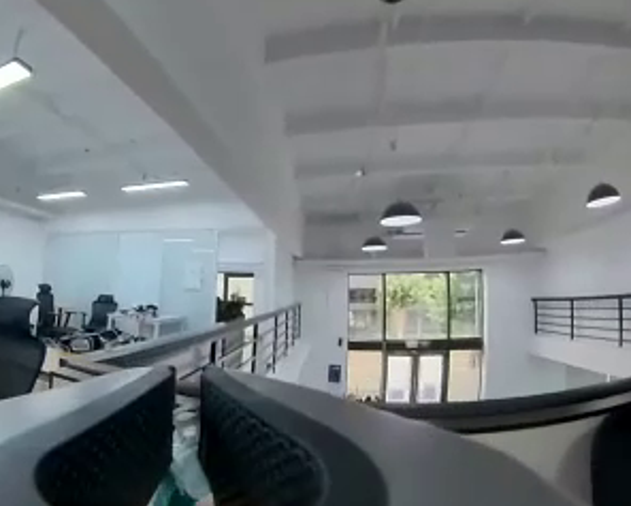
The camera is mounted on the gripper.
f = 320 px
Distance of the spot at pixel [293, 20] from the lens? Don't use digits.
two hundred seventy-four centimetres
Depth check: is the spot at pixel [429, 338] in front of the spot at pixel [363, 178] from the camera's point of view? Yes or no?
no
Estimate the distance from the camera to the spot at pixel [13, 118]. Don't use digits.
three hundred seventeen centimetres
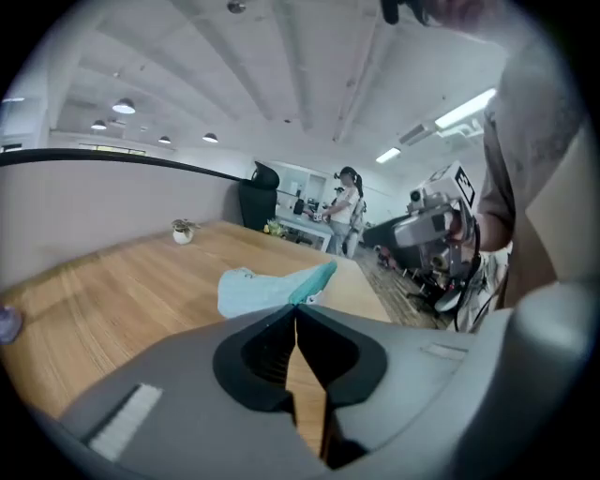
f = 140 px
Distance of the spot at pixel [330, 119] from the lens? Don't use digits.
three hundred sixty-four centimetres
Depth check: is the spot at pixel [220, 202] in front of the spot at pixel [286, 125] from the camera's point of view? Yes or no?
yes
Estimate the distance from the camera to the spot at pixel [385, 162]. Don't use digits.
four hundred sixty-eight centimetres
